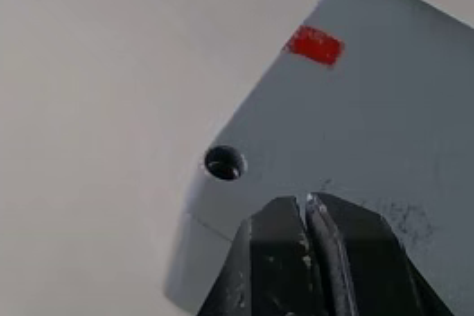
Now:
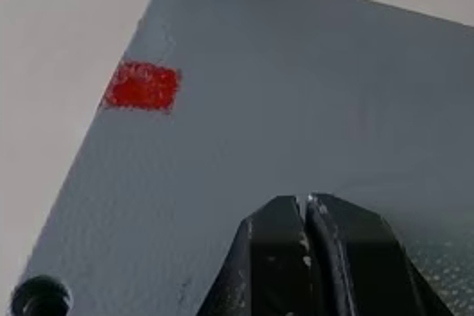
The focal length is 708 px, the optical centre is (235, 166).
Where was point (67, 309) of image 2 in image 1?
[238, 175]
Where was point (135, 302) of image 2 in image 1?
[293, 176]
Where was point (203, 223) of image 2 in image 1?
[349, 142]
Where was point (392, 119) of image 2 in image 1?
out of view
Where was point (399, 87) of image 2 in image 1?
out of view
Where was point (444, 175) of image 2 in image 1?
out of view
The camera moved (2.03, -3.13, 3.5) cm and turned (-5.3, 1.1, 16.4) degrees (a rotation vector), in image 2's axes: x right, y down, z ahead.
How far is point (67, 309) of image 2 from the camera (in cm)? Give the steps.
Same point in image 1: (238, 175)
Lens distortion: small
Without the rotation = (238, 175) rotated by (5.3, -1.1, -16.4) degrees = (218, 111)
Disparity in y = 111 - 309 = -198 px
Pixels from centre = 111 - 166 = -55 px
Depth = (focal length * move down - pixels from centre * move ahead) / disparity = (708 * (-3.13) - (-55) * 3.5) / (-198) = (-2216.04 - (-192.5)) / (-198) = -2023.54 / (-198) = 10.2 cm
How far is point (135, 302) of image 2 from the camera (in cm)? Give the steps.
Same point in image 1: (293, 176)
Lens distortion: small
Without the rotation = (293, 176) rotated by (5.3, -1.1, -16.4) degrees = (271, 96)
Disparity in y = 96 - 302 = -206 px
Pixels from centre = 96 - 166 = -70 px
Depth = (focal length * move down - pixels from centre * move ahead) / disparity = (708 * (-3.13) - (-70) * 3.5) / (-206) = (-2216.04 - (-245)) / (-206) = -1971.04 / (-206) = 9.6 cm
